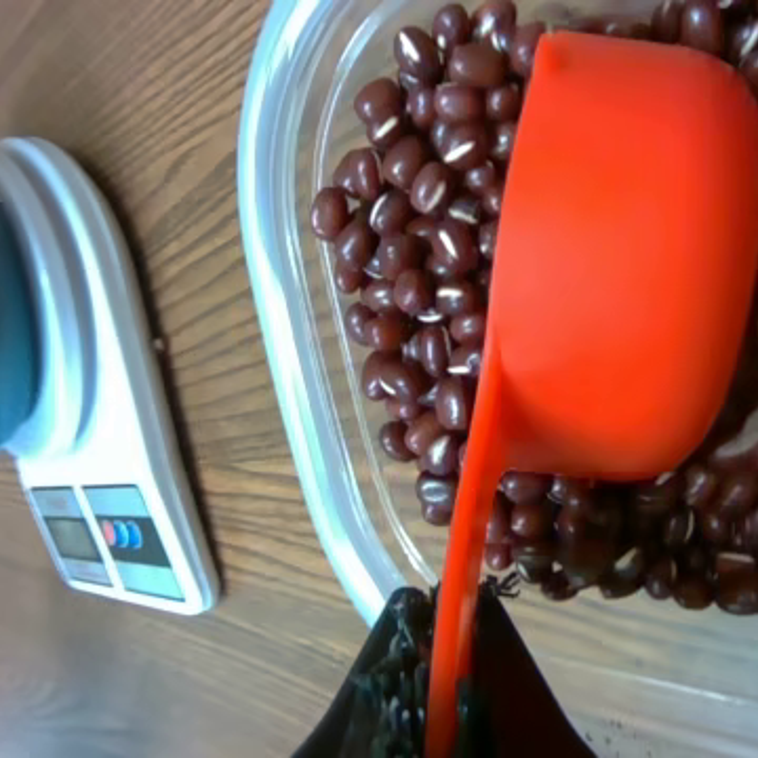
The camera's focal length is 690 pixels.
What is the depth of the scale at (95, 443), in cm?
30.5
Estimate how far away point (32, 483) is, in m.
0.36
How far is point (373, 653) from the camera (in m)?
0.07
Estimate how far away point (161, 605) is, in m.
0.31
